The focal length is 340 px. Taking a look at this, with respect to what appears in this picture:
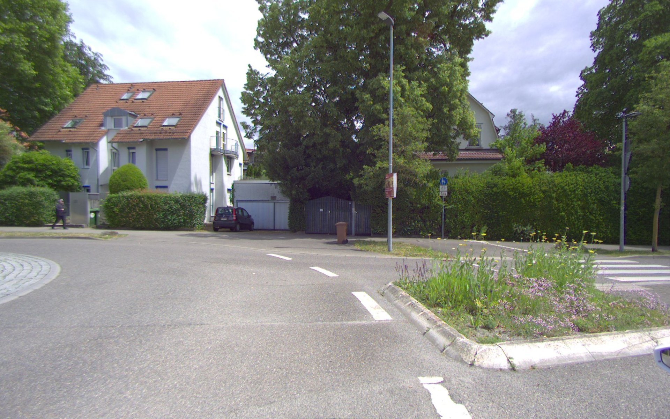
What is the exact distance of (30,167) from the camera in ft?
72.7

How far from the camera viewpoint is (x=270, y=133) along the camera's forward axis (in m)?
20.6

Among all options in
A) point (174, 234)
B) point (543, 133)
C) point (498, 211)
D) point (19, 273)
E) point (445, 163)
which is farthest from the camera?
point (445, 163)

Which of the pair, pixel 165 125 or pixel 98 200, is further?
pixel 165 125

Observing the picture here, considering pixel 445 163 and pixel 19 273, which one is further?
pixel 445 163

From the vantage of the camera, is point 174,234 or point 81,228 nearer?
point 174,234

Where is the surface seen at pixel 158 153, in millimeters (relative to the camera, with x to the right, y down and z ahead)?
(-13566, -4253, 26086)

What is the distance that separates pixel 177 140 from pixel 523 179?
23.4 meters

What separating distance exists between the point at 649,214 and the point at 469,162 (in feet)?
36.5

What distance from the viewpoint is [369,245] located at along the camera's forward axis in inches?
522

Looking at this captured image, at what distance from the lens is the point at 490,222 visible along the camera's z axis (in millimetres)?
18388

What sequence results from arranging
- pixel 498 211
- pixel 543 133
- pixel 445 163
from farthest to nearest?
1. pixel 445 163
2. pixel 543 133
3. pixel 498 211

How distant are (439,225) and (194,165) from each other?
18.7 metres

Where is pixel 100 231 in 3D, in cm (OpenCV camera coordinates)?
(-1199, 96, 1738)

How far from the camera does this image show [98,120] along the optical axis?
26551 mm

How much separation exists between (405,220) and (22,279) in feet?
52.6

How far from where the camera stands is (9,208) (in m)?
21.3

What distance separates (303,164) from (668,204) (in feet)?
60.7

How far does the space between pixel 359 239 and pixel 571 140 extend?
14469mm

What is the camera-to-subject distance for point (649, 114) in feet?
43.2

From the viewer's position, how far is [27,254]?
992 centimetres

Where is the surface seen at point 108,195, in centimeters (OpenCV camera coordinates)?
(-1371, -95, 2054)

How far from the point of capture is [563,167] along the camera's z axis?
728 inches
